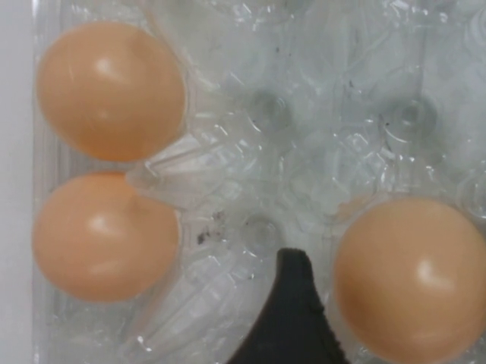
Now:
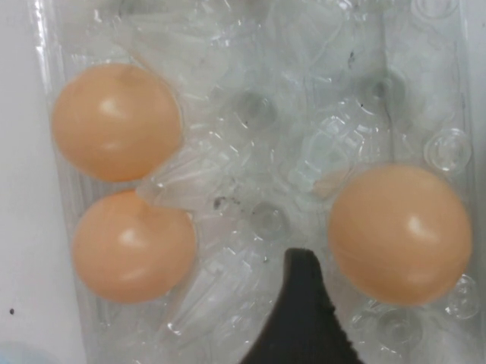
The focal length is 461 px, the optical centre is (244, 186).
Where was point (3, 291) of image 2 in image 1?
out of view
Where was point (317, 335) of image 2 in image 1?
on the gripper
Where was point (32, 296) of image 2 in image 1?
out of view
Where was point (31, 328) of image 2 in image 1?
out of view
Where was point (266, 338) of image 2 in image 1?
on the gripper
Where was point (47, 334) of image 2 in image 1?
out of view
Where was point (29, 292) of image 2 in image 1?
out of view
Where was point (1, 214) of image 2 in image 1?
out of view
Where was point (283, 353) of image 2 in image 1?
on the gripper
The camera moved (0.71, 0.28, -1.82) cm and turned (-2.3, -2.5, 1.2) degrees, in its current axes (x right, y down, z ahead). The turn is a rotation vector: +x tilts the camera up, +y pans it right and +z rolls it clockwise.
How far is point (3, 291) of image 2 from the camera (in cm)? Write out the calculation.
Match in image 1: out of view, so can't triangulate
Depth ≈ 26.0 cm
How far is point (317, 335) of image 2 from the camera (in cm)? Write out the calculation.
Match in image 1: it moves with the camera, so can't triangulate
Depth ≈ 7.2 cm
